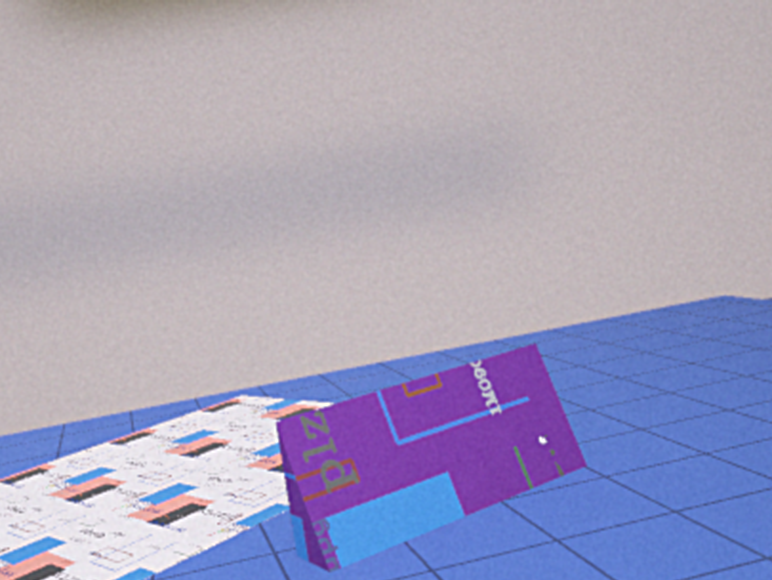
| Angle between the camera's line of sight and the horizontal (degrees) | 7 |
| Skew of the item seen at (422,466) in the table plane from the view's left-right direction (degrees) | 37 |
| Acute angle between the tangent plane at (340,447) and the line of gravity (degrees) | 23 |
